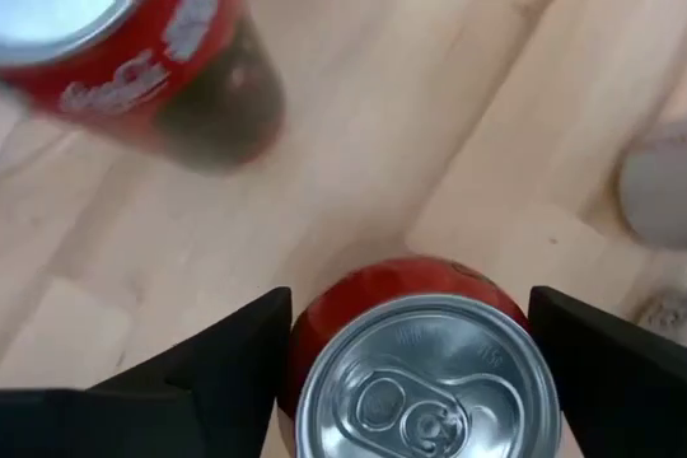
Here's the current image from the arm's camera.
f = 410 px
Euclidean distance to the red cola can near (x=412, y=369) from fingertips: 3 centimeters.
